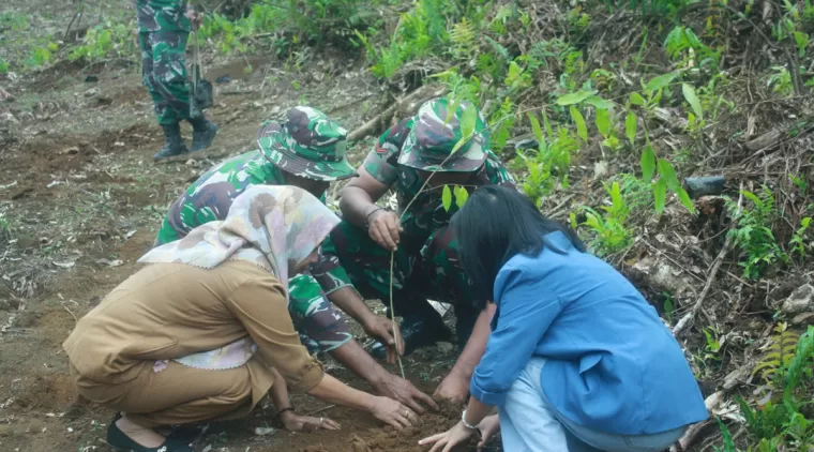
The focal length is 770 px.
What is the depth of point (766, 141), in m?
3.521
